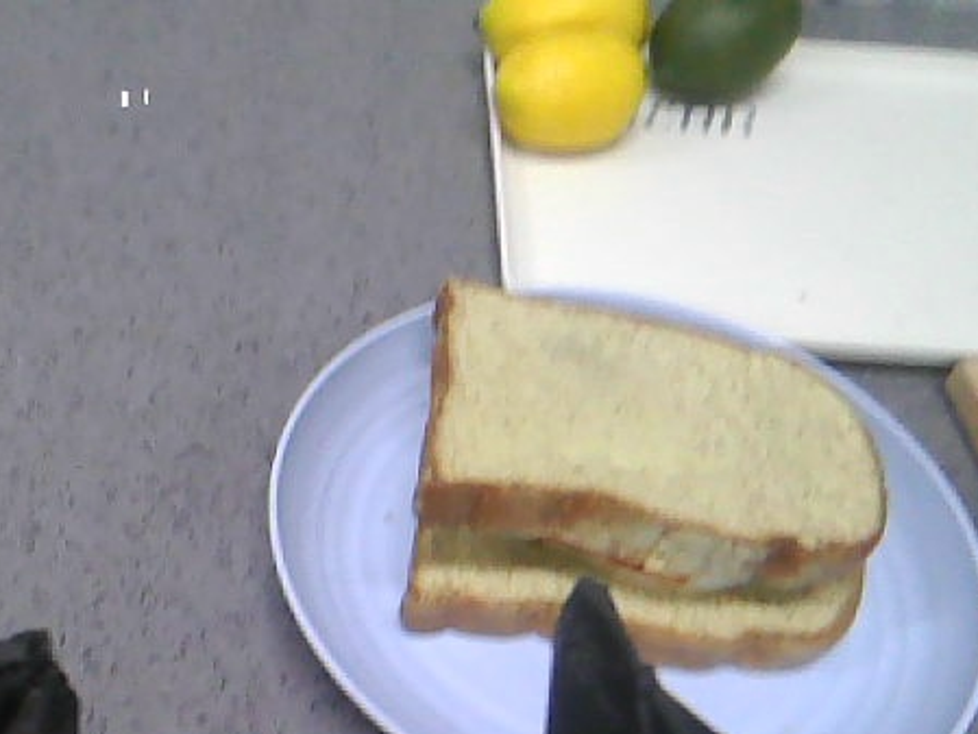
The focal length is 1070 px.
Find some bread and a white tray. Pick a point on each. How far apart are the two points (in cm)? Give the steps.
Bread: at (671, 451), depth ≈ 32.0 cm
White tray: at (841, 212), depth ≈ 50.4 cm
Offset across the image ≈ 18.0 cm
Depth offset = 50.4 - 32.0 = 18.4 cm
Distance = sqrt(offset across the image^2 + depth offset^2) = sqrt(18.0^2 + 18.4^2) = 25.7 cm
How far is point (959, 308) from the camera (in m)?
0.458
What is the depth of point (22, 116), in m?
0.533
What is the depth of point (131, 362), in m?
0.419
